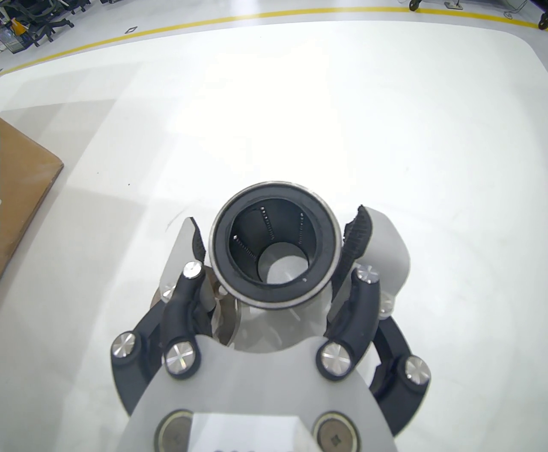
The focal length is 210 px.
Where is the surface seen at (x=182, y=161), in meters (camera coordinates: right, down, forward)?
(-0.077, -0.055, 0.195)

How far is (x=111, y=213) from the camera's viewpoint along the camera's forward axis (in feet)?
0.611

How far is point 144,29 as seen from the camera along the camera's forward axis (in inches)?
74.60

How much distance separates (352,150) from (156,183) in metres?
0.176

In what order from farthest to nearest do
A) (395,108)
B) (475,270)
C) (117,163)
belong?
1. (117,163)
2. (395,108)
3. (475,270)

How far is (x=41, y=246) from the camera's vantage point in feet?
0.615

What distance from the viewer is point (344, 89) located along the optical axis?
0.194 metres

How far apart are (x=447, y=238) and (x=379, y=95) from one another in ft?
0.467

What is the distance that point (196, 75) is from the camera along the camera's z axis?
0.245 meters

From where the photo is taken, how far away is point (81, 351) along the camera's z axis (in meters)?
0.143

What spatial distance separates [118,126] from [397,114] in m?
0.294

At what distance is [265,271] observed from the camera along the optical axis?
14.2 centimetres

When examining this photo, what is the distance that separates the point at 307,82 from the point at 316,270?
0.207 meters

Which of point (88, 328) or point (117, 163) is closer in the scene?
point (88, 328)

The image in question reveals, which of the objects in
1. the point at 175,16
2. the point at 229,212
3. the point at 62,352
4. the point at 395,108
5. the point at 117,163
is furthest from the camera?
the point at 175,16

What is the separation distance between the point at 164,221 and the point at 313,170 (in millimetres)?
131

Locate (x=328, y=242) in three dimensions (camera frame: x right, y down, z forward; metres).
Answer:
(0.027, 0.010, 0.083)

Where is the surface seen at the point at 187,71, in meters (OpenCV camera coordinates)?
(-0.095, -0.187, 0.251)

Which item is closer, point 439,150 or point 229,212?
point 229,212

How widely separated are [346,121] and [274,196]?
0.443ft

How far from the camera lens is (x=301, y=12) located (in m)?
1.486

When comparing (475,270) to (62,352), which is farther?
(62,352)

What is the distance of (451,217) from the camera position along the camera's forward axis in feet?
0.435
